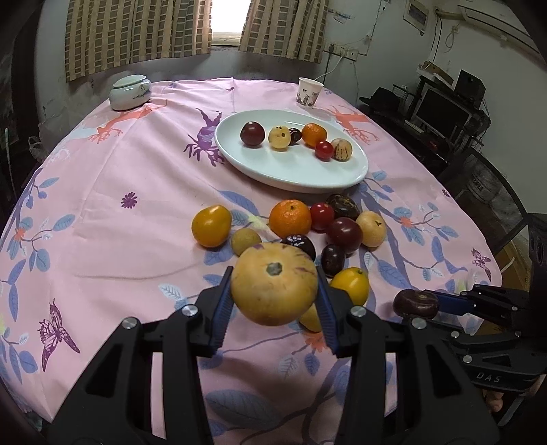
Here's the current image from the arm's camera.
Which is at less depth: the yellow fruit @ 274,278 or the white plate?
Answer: the yellow fruit
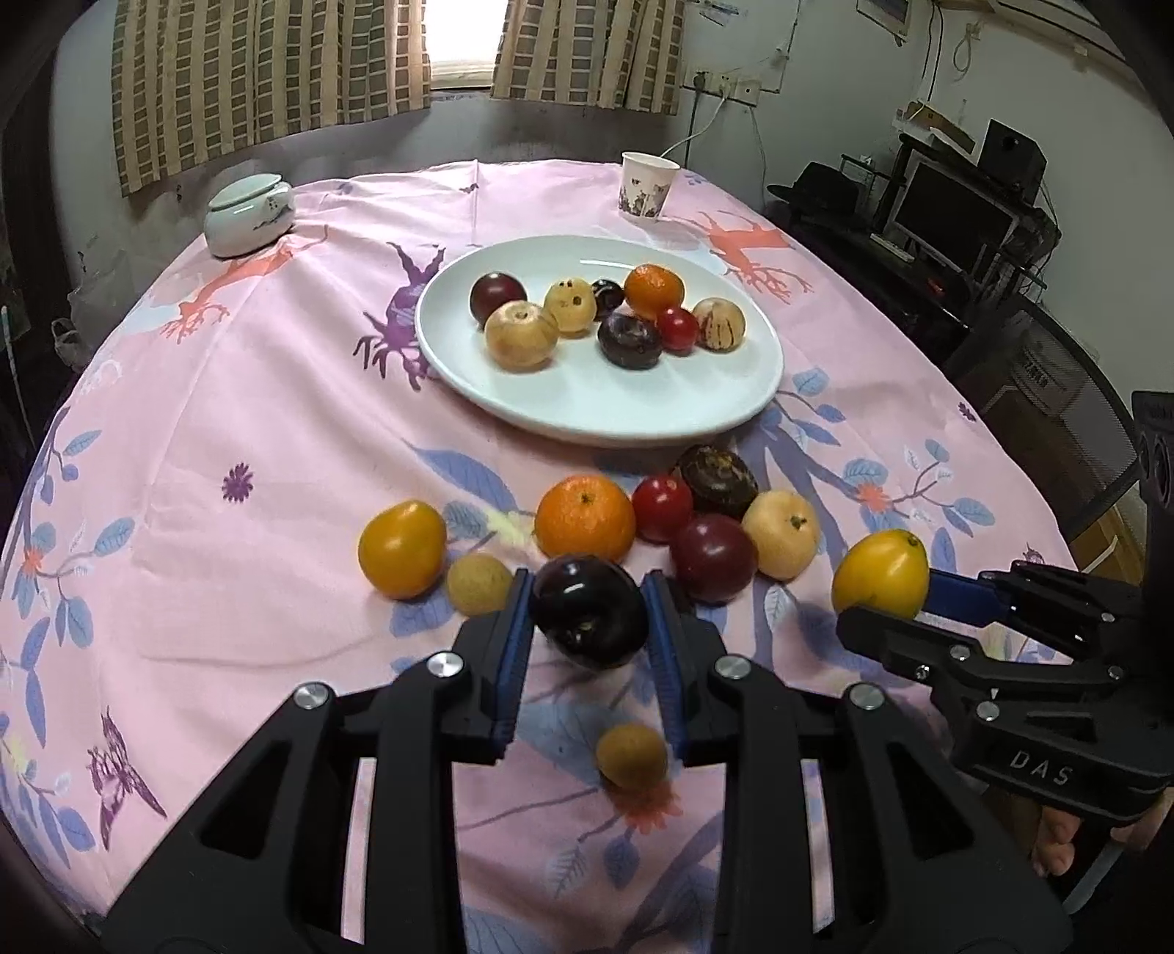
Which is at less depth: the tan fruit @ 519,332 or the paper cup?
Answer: the tan fruit
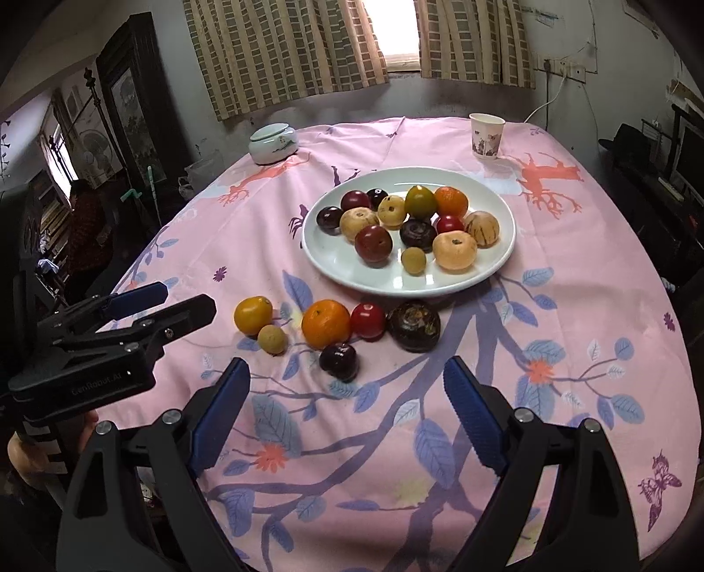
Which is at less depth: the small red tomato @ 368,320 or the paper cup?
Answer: the small red tomato
